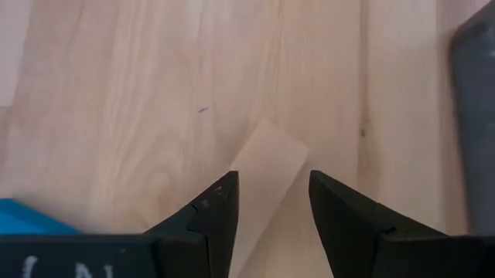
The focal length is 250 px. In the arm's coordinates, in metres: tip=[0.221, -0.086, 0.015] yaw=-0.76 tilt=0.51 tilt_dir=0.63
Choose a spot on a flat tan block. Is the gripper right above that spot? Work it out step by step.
Flat tan block: pixel (267, 154)
Spot straight below the gripper: (265, 184)
Error right in the picture ≈ 0.000 m
Error up in the picture ≈ 0.016 m
Picture right, in the arm's axes = (cos(yaw), sin(yaw)) = (cos(-0.76), sin(-0.76)) = (0.725, -0.689)
Picture up, in the arm's axes = (-sin(yaw), cos(yaw)) = (0.689, 0.725)
Move = error right · picture right + error up · picture up = 0.000 · (0.725, -0.689) + 0.016 · (0.689, 0.725) = (0.011, 0.012) m
Goal = tip + move = (0.221, -0.086) + (0.011, 0.012) = (0.232, -0.074) m
Distance to move = √(0.011² + 0.012²) = 0.016 m
Lined up (within 0.02 m)? 0.016 < 0.02, so yes
